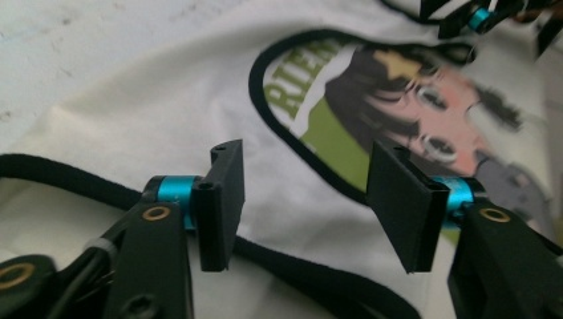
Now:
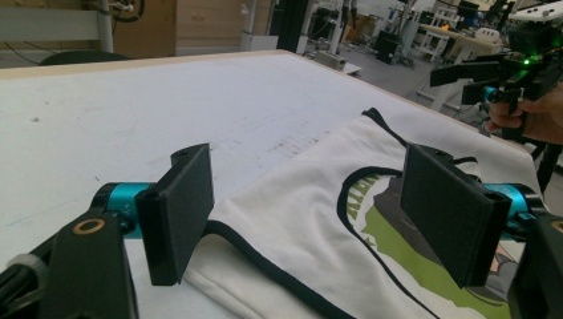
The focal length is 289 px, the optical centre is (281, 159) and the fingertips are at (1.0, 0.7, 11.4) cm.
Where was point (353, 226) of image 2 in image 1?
[289, 129]
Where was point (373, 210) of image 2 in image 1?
[322, 105]
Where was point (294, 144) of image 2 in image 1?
[214, 5]
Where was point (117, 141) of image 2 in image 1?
out of view
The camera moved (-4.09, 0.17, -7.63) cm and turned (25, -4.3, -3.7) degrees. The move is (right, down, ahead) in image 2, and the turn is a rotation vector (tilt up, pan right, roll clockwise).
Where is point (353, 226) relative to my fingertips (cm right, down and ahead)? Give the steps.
Match in image 1: (289, 129)
Lens distortion: small
Without the rotation = (289, 129) rotated by (-25, 4.3, 3.7) degrees = (310, 260)
Shift in x = 310 - 353 = -43 px
Pixels from centre = 310 - 281 = 29 px
Depth = (focal length * move right - pixels from centre * move ahead) / shift = (289 * (-4.09) - 29 * (-7.63)) / (-43) = (-1182.01 - (-221.27)) / (-43) = -960.74 / (-43) = 22.3 cm
Right of the camera = (x - centre x) * depth / focal length = (353 - 281) * 22.3 / 289 = 5.6 cm
Down from the camera = (y - centre y) * depth / focal length = (226 - 159) * 22.3 / 289 = 5.2 cm
Offset = (right, down, depth) - fingertips = (5.6, 5.2, 22.3) - (1.0, 0.7, 11.4) = (4.6, 4.5, 10.9) cm
Between the fingers? no
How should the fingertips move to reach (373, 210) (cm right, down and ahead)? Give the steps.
Match in image 1: (322, 105)
Lens distortion: small
Without the rotation = (322, 105) rotated by (-25, 4.3, 3.7) degrees = (345, 237)
Shift in x = 345 - 373 = -28 px
Pixels from centre = 345 - 281 = 64 px
Depth = (focal length * move right - pixels from centre * move ahead) / shift = (289 * (-4.09) - 64 * (-7.63)) / (-28) = (-1182.01 - (-488.32)) / (-28) = -693.69 / (-28) = 24.8 cm
Right of the camera = (x - centre x) * depth / focal length = (373 - 281) * 24.8 / 289 = 7.9 cm
Down from the camera = (y - centre y) * depth / focal length = (210 - 159) * 24.8 / 289 = 4.4 cm
Offset = (right, down, depth) - fingertips = (7.9, 4.4, 24.8) - (1.0, 0.7, 11.4) = (6.9, 3.7, 13.4) cm
Between the fingers? no
